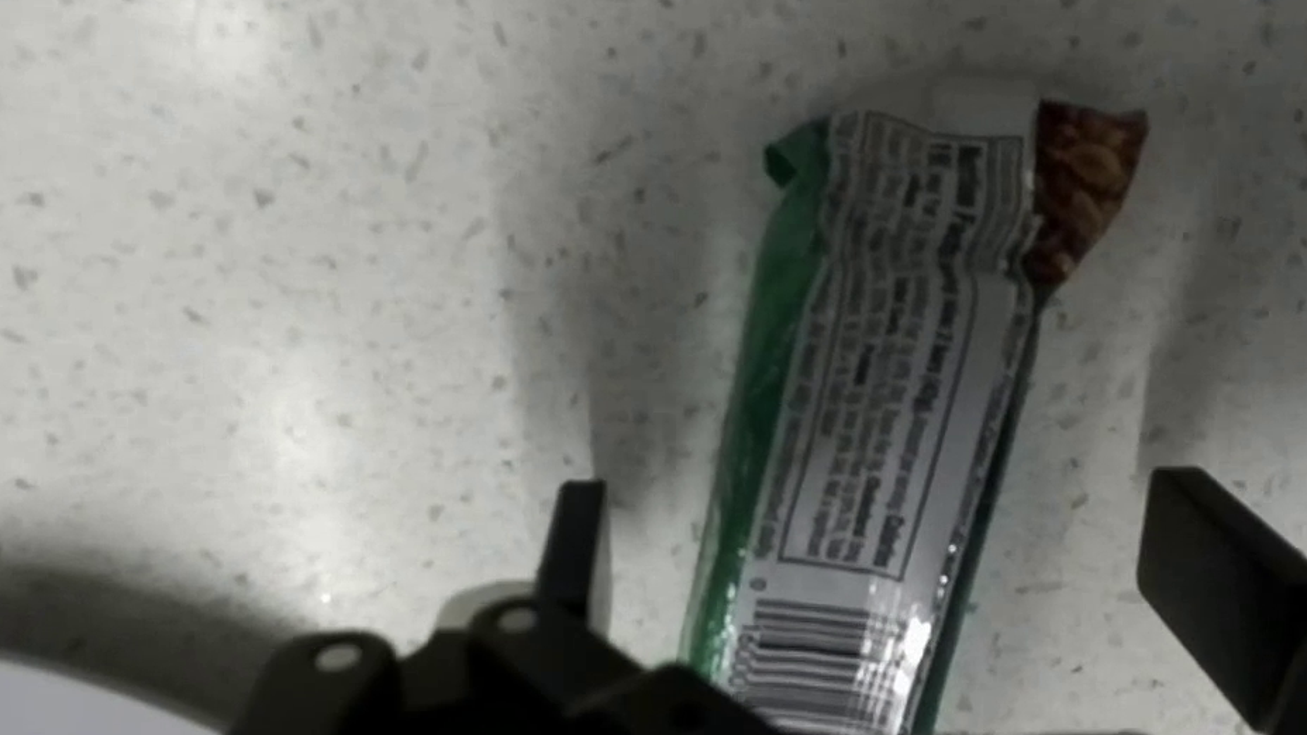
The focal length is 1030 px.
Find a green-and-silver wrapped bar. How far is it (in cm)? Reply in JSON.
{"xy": [865, 428], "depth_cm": 14.6}
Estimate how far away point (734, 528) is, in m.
0.151
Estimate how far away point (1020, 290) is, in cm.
14.5
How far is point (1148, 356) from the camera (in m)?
0.170
